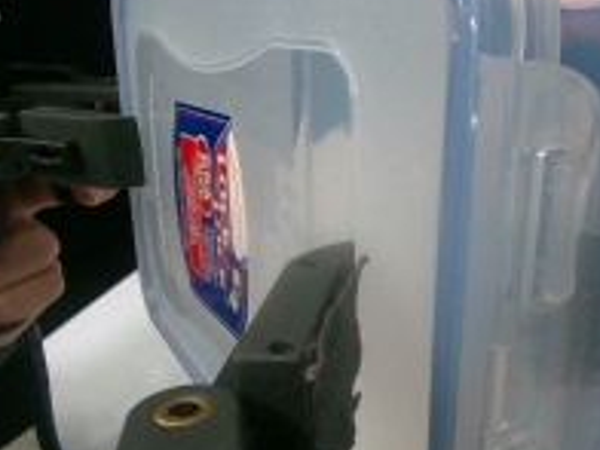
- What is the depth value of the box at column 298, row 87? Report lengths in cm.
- In camera coordinates, the box at column 298, row 87 has a depth of 13.1 cm.
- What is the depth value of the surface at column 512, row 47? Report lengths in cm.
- In camera coordinates, the surface at column 512, row 47 has a depth of 7.6 cm.
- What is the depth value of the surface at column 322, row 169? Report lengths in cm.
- In camera coordinates, the surface at column 322, row 169 has a depth of 12.5 cm.
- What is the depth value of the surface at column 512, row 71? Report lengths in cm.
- In camera coordinates, the surface at column 512, row 71 has a depth of 7.6 cm.
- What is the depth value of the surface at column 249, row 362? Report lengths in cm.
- In camera coordinates, the surface at column 249, row 362 has a depth of 7.1 cm.
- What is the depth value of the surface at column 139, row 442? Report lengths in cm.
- In camera coordinates, the surface at column 139, row 442 has a depth of 6.4 cm.
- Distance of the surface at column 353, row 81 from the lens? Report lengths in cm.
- The camera sees the surface at column 353, row 81 at a depth of 10.1 cm.
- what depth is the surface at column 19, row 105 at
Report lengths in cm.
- The camera sees the surface at column 19, row 105 at a depth of 28.8 cm.
